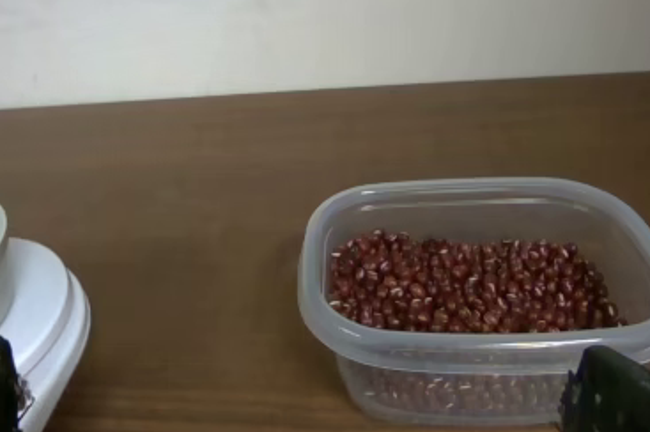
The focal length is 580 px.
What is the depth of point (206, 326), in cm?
33.7
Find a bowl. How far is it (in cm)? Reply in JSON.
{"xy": [436, 379], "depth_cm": 23.9}
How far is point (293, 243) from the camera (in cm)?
39.8
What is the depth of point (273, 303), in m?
0.349
